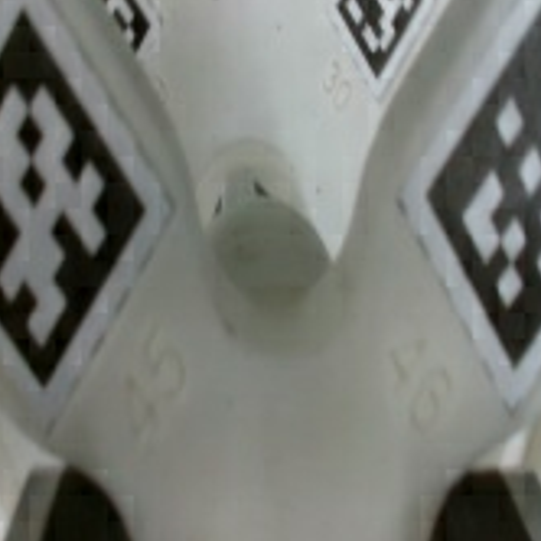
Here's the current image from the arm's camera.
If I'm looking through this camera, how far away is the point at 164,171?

In camera coordinates, the point at 164,171 has a depth of 6.3 cm.

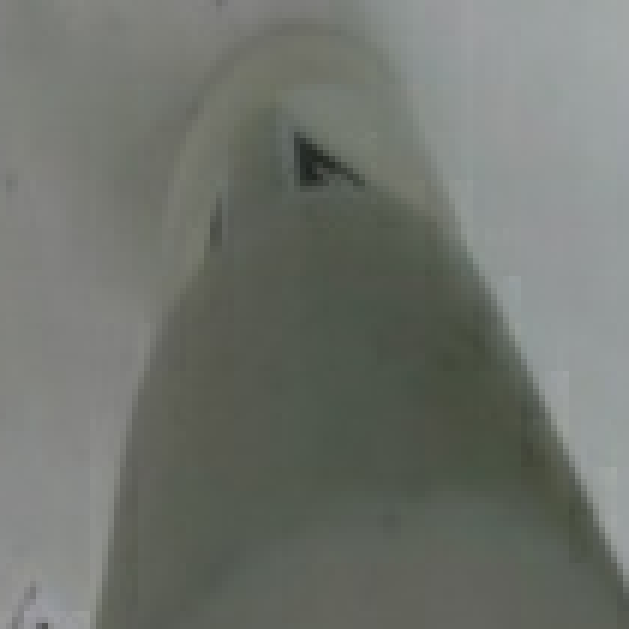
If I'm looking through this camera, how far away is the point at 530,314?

In camera coordinates, the point at 530,314 has a depth of 15.1 cm.

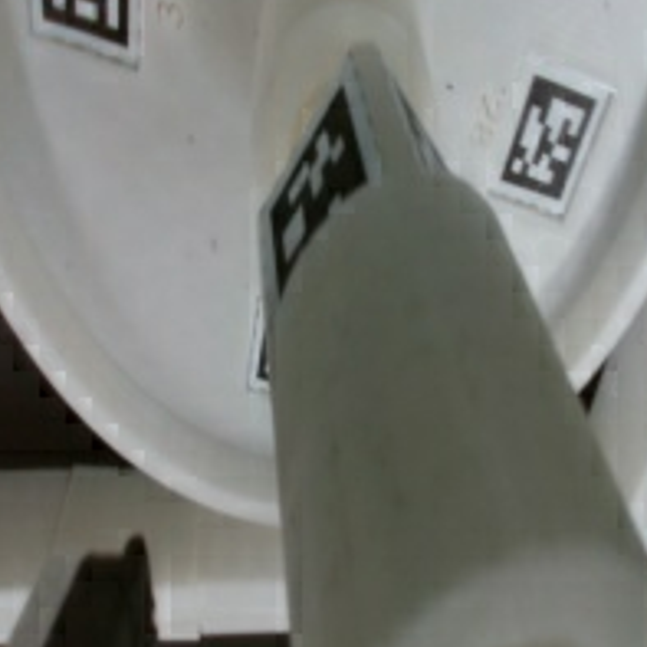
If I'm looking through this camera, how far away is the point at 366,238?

In camera coordinates, the point at 366,238 has a depth of 7.4 cm.

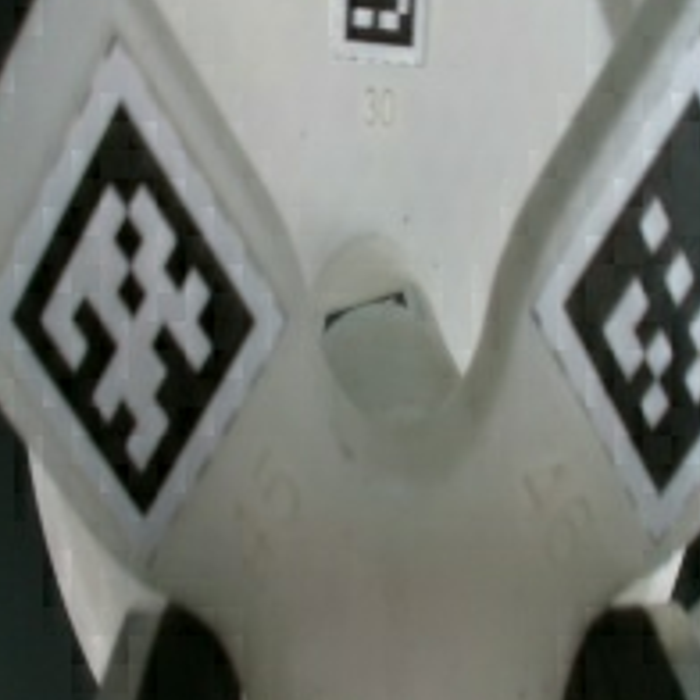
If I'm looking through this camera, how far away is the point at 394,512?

In camera coordinates, the point at 394,512 has a depth of 6.9 cm.

